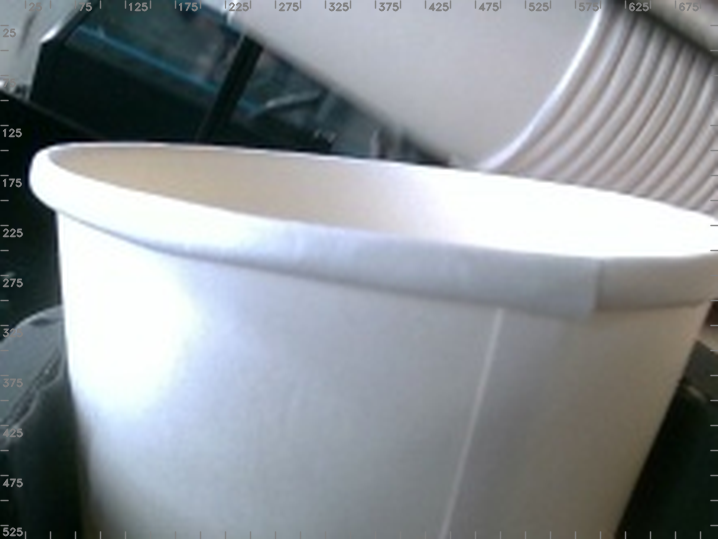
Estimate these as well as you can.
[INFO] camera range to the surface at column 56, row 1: 4.07 meters
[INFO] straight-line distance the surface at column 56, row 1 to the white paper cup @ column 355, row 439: 4.67 meters
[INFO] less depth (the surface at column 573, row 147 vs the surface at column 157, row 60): The surface at column 573, row 147
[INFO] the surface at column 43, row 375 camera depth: 0.07 meters
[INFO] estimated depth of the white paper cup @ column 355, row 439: 0.06 meters
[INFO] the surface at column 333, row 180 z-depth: 0.13 meters
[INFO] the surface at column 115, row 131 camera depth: 1.40 meters
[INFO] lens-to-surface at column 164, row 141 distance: 1.41 meters
